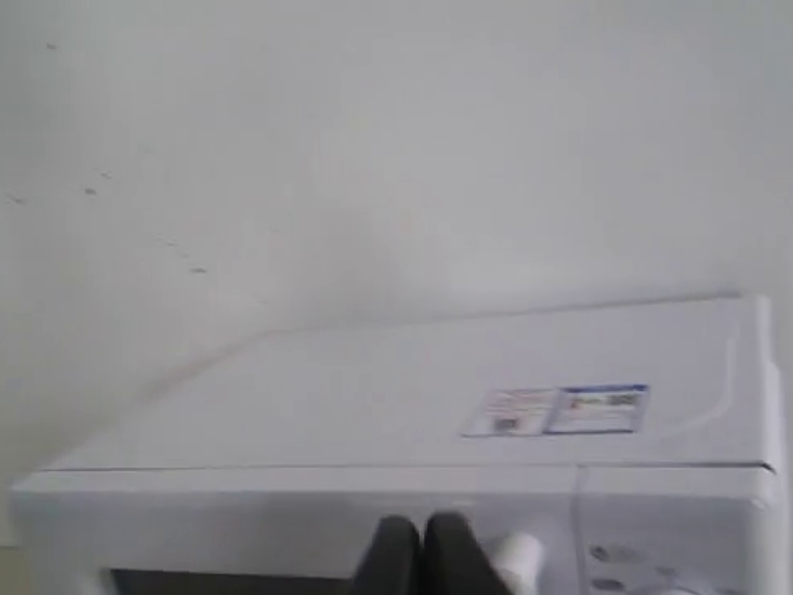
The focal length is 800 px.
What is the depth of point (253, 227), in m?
0.731
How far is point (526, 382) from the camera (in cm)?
50.4
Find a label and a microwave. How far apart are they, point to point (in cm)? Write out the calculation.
Label: pixel (578, 408), depth ≈ 44.6 cm
Microwave: pixel (604, 440), depth ≈ 39.9 cm
Gap across the image ≈ 1.4 cm
Depth gap = 44.6 - 39.9 = 4.7 cm
Distance = √(gap across the image² + depth gap²) = √(1.4² + 4.7²) = 4.9 cm
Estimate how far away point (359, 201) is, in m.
0.685
